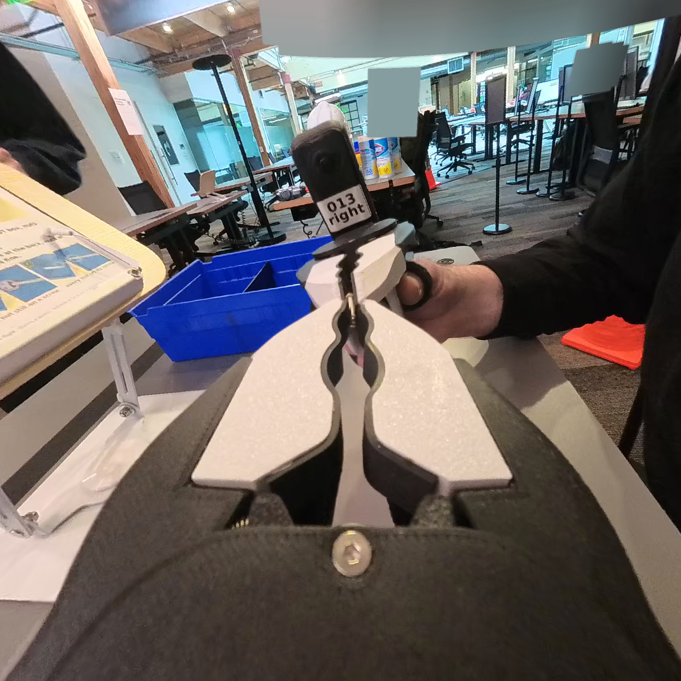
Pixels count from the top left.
<question>Can you tell how far the spot at 630,150 is from the camera? (Unit: meters) Reply in plain English.</question>
<answer>The range from the camera to the spot at 630,150 is 2.18 meters.</answer>
<question>what depth is the spot at 93,125 at
(Unit: meters) Reply in plain English.</question>
<answer>Looking through the camera, the spot at 93,125 is about 4.74 meters away.</answer>
<question>Find out if the spot at 539,83 is farther than 6 meters from the camera
Yes or no?</question>
<answer>No</answer>
<question>Given the spot at 666,48 and the spot at 531,105, return the one farther from the camera. Reply in plain English.</question>
<answer>Ranking the spot at 666,48 and the spot at 531,105 by depth, the farther comes out as the spot at 531,105.</answer>
<question>Give me the depth of the spot at 57,409. (Unit: meters) Reply in plain English.</question>
<answer>The distance between the lens and the spot at 57,409 is 0.49 meters.</answer>
<question>Range to the spot at 511,175? (Unit: meters) Reply in plain English.</question>
<answer>The depth of the spot at 511,175 is 4.35 meters.</answer>
